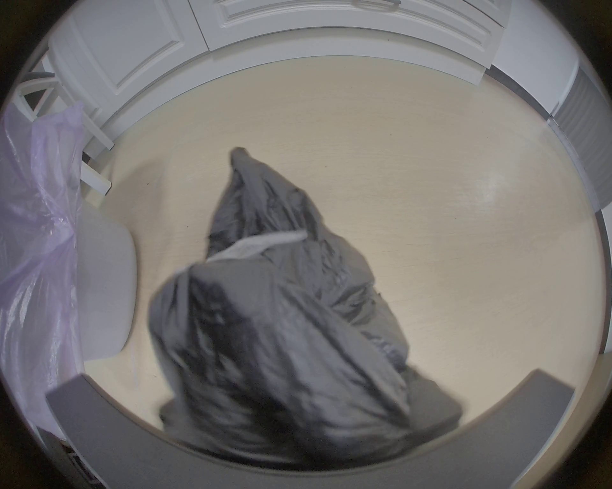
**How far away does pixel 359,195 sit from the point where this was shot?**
13.1 centimeters

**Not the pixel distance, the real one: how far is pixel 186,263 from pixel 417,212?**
20.8 centimeters

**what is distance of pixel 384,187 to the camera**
13.1 centimeters

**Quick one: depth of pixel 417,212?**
12.1 centimeters

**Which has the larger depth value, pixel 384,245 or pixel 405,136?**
Pixel 405,136

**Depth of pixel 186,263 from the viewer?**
13.2 centimeters

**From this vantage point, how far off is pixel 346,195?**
13.2 centimeters

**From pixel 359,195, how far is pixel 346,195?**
1.1 centimeters

